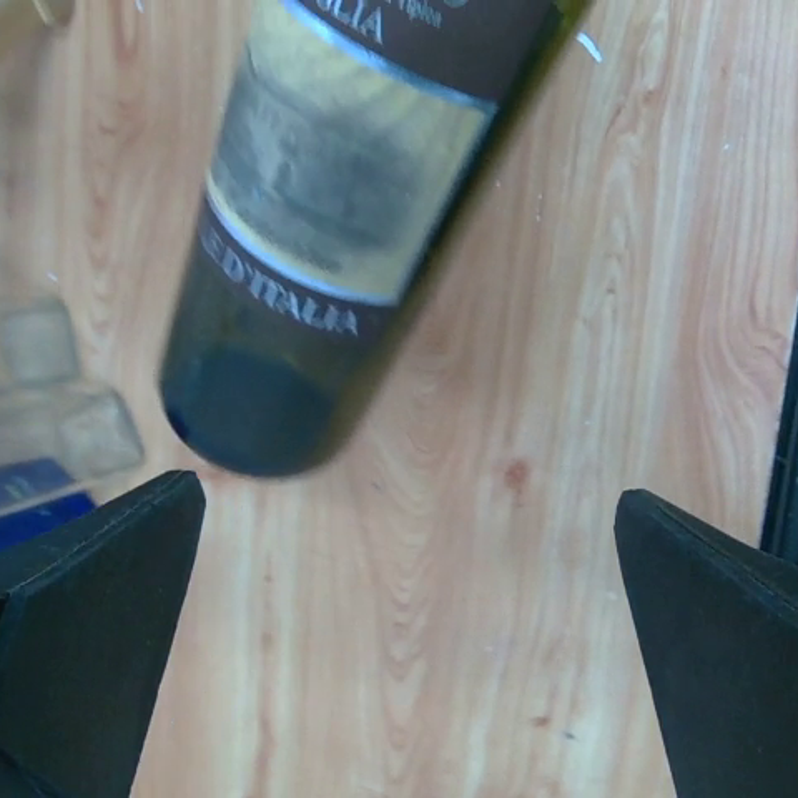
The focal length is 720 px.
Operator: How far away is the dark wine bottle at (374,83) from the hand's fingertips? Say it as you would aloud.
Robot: Nine centimetres.
